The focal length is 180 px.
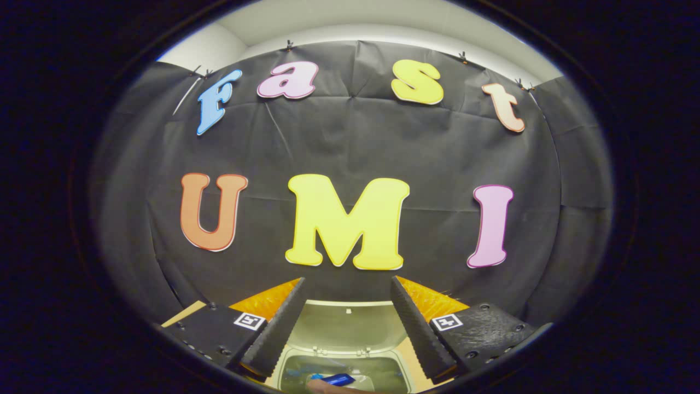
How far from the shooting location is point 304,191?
47.6 centimetres

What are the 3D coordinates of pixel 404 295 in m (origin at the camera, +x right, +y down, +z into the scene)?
(0.040, 0.079, 0.110)

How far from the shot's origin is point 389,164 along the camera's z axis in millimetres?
474

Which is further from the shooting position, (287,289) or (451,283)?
(451,283)

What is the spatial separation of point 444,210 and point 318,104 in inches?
21.03

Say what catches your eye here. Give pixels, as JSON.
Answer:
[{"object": "can", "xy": [334, 378]}]

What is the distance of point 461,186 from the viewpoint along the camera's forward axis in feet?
1.459

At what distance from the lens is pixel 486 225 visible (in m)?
0.414

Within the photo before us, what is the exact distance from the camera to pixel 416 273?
46.0cm

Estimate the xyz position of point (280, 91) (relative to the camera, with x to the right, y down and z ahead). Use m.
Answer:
(-0.254, -0.448, 0.460)

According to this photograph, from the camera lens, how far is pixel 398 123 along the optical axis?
0.466 metres

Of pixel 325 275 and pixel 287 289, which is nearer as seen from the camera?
pixel 287 289

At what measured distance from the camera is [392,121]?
1.532 feet

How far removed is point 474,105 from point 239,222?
93.1 cm

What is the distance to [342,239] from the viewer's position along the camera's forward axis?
47.2 cm

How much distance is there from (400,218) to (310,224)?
249 mm

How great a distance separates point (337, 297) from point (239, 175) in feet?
1.764

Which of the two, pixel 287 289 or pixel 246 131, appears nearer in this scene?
pixel 287 289
